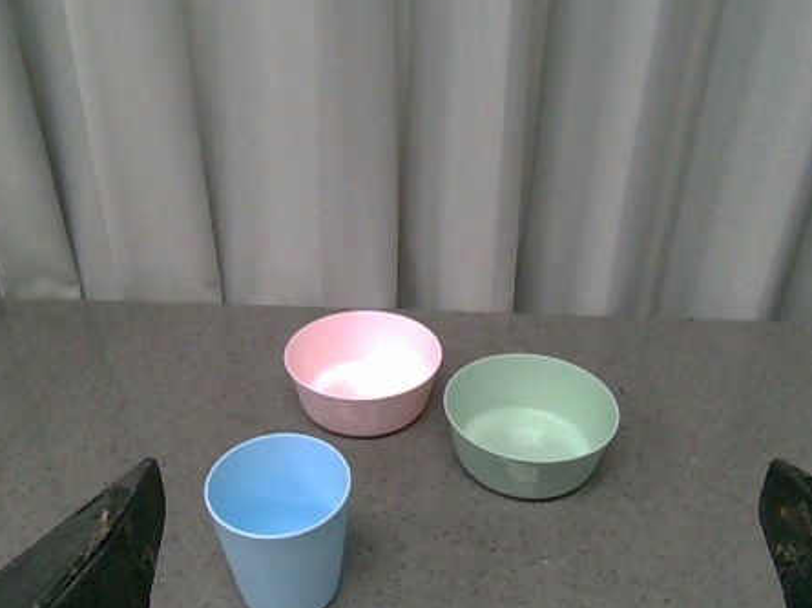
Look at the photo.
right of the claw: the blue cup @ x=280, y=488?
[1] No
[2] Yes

1

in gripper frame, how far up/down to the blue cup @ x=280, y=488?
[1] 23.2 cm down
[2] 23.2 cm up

1

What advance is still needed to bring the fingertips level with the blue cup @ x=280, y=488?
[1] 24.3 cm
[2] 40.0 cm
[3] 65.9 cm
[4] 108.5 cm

1

